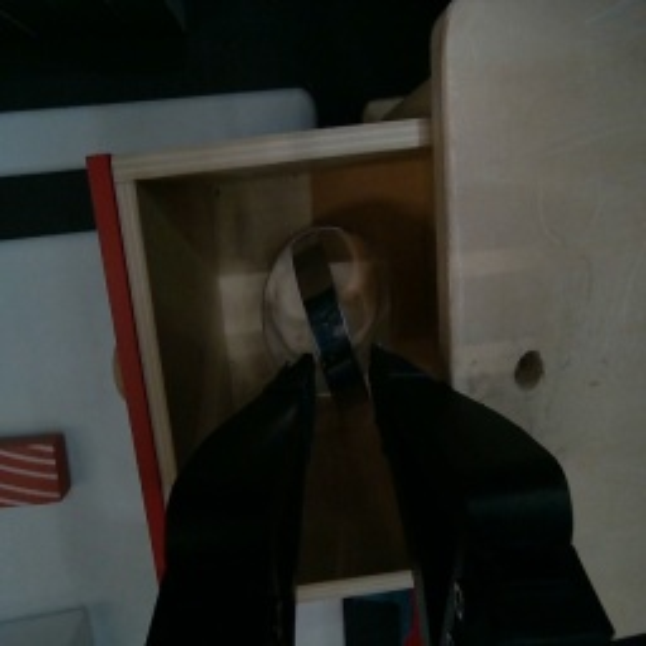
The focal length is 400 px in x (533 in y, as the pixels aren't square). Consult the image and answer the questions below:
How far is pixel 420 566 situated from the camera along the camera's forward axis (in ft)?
0.343

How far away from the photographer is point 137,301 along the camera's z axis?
114mm

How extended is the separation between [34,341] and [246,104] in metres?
0.148

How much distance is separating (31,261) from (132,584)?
149 mm

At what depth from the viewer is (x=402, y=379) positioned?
4.49 inches

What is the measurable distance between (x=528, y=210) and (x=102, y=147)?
199 mm

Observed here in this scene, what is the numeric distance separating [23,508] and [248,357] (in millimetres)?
145

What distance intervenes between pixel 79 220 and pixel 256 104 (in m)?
0.103

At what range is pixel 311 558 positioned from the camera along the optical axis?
0.136 m

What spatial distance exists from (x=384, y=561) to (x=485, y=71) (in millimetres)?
115

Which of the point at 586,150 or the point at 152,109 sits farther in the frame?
the point at 152,109

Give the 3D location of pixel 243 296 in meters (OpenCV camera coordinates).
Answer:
(-0.042, -0.011, 0.212)

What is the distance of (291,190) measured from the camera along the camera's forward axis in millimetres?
207

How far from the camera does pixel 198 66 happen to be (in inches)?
7.87

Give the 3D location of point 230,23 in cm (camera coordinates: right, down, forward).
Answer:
(-4.6, -11.4, 19.9)

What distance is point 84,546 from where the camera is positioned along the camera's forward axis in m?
0.228

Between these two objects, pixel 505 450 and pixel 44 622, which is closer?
pixel 505 450

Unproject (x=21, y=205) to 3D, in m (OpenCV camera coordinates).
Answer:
(-0.155, -0.046, 0.202)

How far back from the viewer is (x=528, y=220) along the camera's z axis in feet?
0.343

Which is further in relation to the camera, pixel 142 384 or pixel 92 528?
pixel 92 528

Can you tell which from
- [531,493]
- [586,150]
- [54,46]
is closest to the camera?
[531,493]

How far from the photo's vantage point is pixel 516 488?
2.84 inches

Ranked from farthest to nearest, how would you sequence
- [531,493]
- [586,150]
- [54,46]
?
1. [54,46]
2. [586,150]
3. [531,493]
